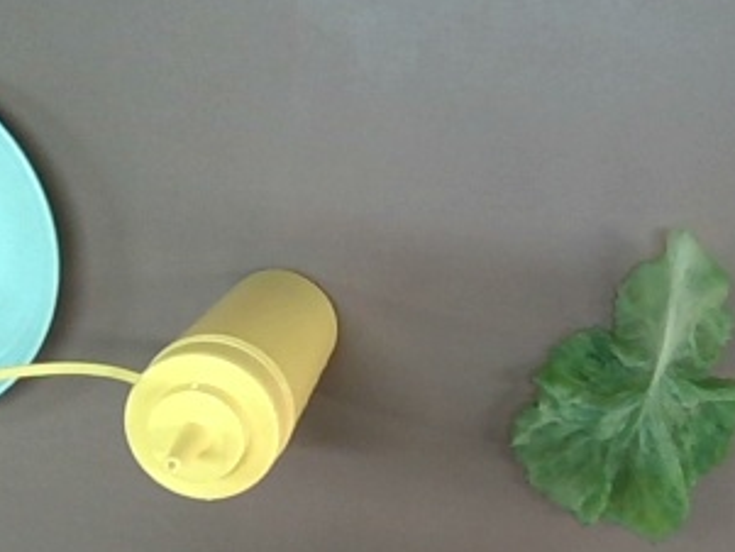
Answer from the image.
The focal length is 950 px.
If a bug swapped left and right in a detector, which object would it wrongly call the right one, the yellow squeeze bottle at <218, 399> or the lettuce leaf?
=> the yellow squeeze bottle
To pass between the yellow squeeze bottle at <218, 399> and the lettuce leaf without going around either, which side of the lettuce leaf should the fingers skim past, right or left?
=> left
